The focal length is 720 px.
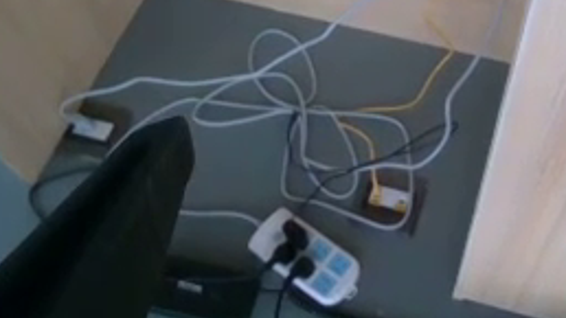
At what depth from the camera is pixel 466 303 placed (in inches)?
41.34

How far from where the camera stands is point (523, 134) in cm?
60.4

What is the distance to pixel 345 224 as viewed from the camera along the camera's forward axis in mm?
1122

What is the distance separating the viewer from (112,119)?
124.6 centimetres

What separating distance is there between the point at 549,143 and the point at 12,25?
0.79 metres

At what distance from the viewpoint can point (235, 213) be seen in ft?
3.77

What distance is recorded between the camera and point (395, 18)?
120.0cm

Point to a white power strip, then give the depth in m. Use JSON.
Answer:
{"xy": [317, 251], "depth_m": 1.088}

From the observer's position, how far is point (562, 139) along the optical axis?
59.0 cm

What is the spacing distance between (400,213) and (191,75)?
0.42 meters

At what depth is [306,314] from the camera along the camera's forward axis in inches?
42.18

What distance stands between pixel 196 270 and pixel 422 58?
502mm

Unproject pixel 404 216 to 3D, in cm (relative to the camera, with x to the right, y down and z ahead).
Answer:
(19.2, 8.7, 111.2)

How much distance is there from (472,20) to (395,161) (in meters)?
0.26

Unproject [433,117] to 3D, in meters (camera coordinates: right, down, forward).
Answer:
(0.250, -0.069, 1.175)
